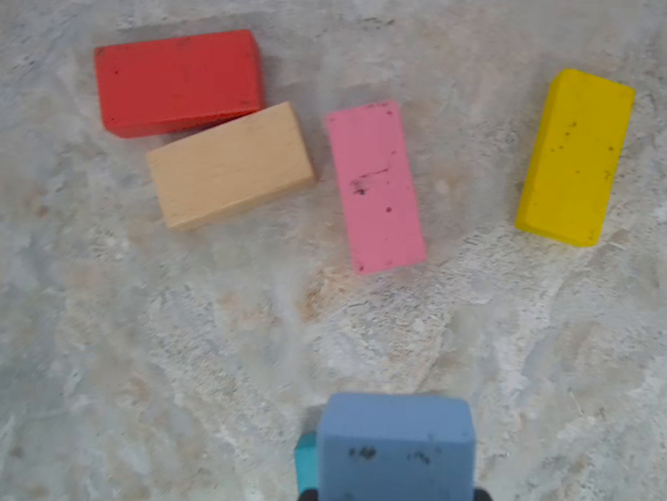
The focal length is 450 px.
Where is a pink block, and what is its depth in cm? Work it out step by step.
Position in the image: (367, 137)
Opposite edges: (340, 194), (412, 180)
Apparent span = √((412 − 340)² + (194 − 180)²) = 73 px
Physical span ≈ 2.9 cm
Distance = focal length × physical span ÷ apparent span = 450 × 2.9 ÷ 73 = 17.9 cm
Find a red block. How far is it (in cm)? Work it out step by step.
Position in the image: (185, 82)
Opposite edges: (99, 94), (261, 74)
Apparent span = √((261 − 99)² + (94 − 74)²) = 163 px
Physical span ≈ 6.3 cm
Distance = focal length × physical span ÷ apparent span = 450 × 6.3 ÷ 163 = 17.4 cm
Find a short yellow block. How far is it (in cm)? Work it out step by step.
Position in the image: (589, 104)
Opposite edges: (555, 238), (595, 76)
Apparent span = √((595 − 555)² + (238 − 76)²) = 167 px
Physical span ≈ 6.2 cm
Distance = focal length × physical span ÷ apparent span = 450 × 6.2 ÷ 167 = 16.7 cm
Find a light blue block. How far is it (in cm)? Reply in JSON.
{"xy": [394, 444], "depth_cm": 7.9}
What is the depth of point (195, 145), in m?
0.174
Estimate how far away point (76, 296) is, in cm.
18.6
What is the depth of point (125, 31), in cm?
18.8
